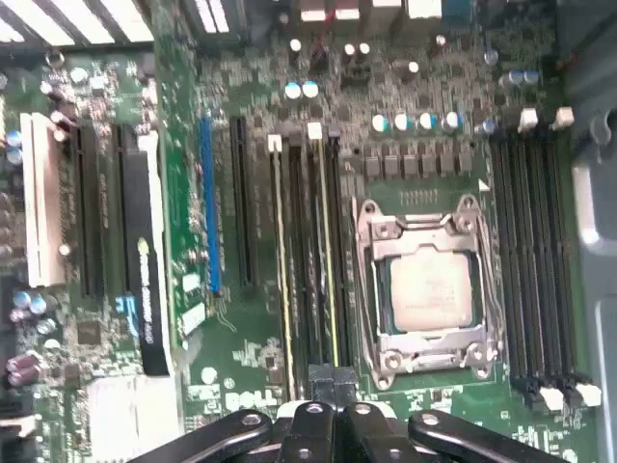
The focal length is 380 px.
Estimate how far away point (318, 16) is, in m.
0.198
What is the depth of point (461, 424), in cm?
9.9
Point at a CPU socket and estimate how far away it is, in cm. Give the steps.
Pixel: (429, 309)
Edges: (420, 215), (436, 369)
Size in pixels = √((436 - 420)² + (369 - 215)²) = 155 px
Physical size ≈ 8.3 cm
Depth = focal length × physical size / size in pixels = 380 × 8.3 / 155 = 20.3 cm
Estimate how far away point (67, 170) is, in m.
0.201
